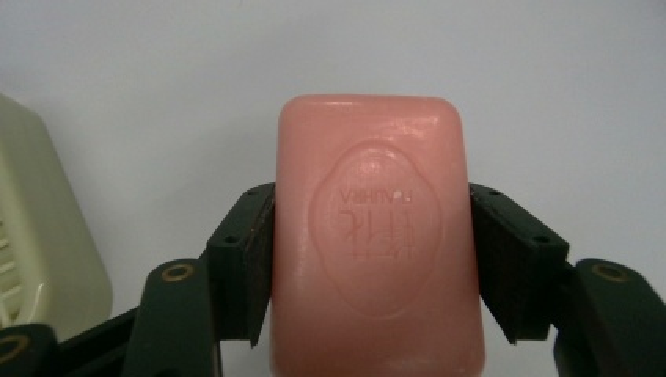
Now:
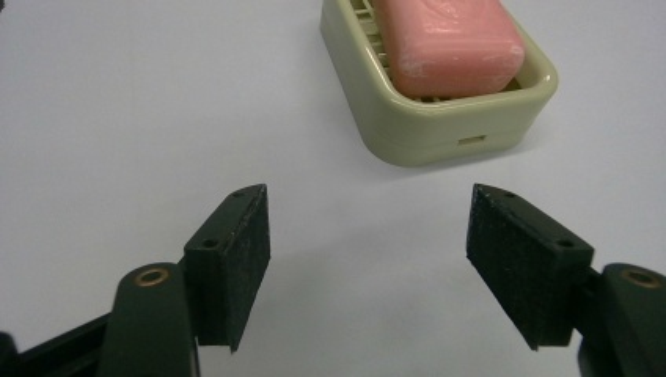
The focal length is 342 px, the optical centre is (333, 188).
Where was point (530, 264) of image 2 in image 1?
on the gripper
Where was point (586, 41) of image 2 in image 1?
[231, 110]
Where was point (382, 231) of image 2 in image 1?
out of view
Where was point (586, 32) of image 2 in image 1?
[235, 92]
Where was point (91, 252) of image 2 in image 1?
out of view
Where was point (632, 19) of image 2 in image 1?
[301, 51]
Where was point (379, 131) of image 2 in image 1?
out of view
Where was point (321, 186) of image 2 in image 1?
out of view
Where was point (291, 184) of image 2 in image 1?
out of view
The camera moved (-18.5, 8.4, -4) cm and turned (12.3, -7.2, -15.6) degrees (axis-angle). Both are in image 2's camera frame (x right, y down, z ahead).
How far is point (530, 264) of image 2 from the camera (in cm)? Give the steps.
Same point in image 1: it moves with the camera, so can't triangulate
Depth by eye ≈ 7.5 cm
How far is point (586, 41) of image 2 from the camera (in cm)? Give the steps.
Same point in image 1: (231, 110)
Lens distortion: small
Corrected for the turn = (231, 110) rotated by (-12.3, 7.2, 15.6) degrees = (292, 168)
Parallax in x = 292 - 586 = -294 px
Pixels from centre = 292 - 333 = -41 px
Depth = (focal length * move right - pixels from centre * move ahead) / parallax = (342 * (-18.5) - (-41) * (-4)) / (-294) = (-6327 - 164) / (-294) = -6491 / (-294) = 22.1 cm
